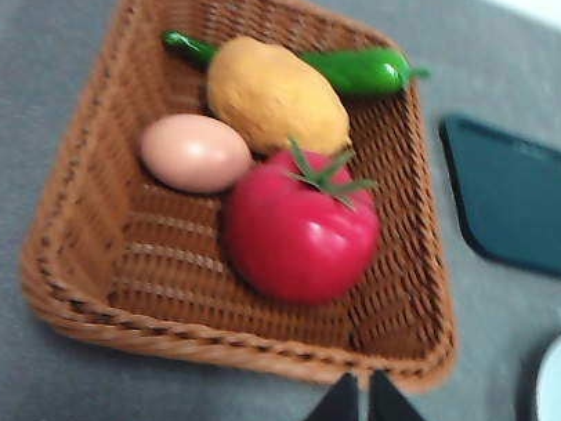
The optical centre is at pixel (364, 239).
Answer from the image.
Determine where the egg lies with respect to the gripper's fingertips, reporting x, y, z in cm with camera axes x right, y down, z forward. (-9.2, -7.6, 21.4)
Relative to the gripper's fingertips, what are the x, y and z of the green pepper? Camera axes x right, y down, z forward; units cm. (-0.6, -14.3, 30.1)
